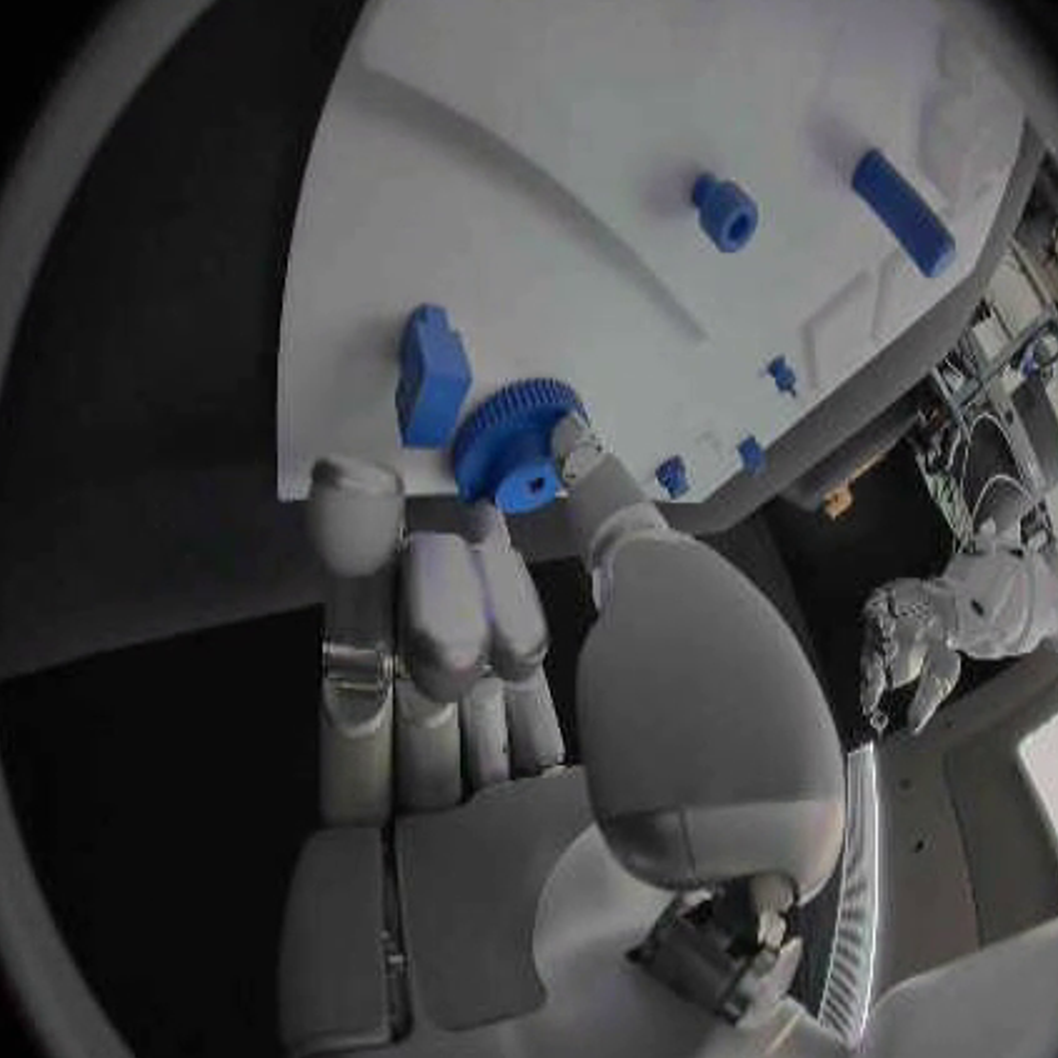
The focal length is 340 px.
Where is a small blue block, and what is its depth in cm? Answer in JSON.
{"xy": [433, 376], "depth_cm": 6.5}
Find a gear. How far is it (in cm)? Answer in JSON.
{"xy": [503, 443], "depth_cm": 12.0}
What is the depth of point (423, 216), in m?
0.056
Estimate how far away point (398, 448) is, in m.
0.113
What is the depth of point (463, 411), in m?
0.113
